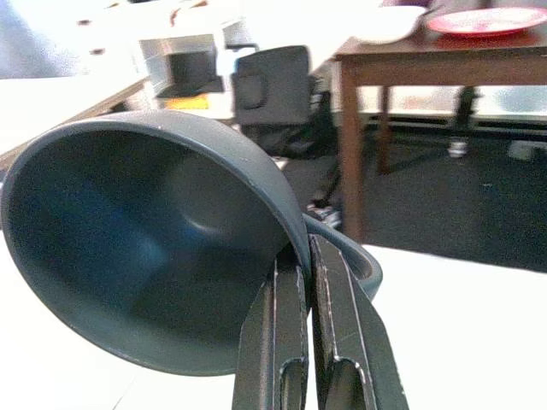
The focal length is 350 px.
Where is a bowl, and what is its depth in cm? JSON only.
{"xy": [385, 25], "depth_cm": 75.5}
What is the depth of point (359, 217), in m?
0.95
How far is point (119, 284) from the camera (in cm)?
12.8
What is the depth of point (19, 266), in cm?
9.7
